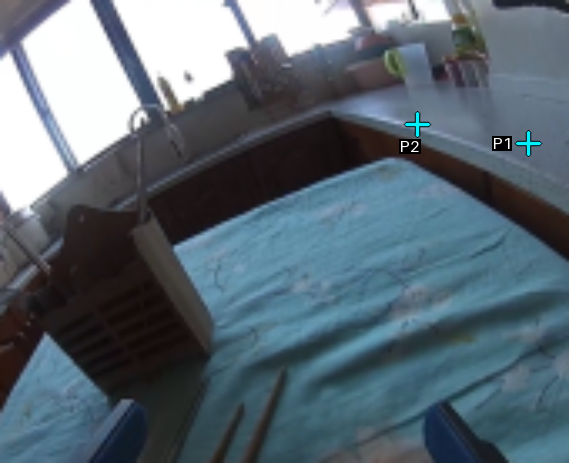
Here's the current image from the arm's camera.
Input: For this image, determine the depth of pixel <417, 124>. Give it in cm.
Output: 56.6
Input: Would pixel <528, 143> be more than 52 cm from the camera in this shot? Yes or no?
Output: no
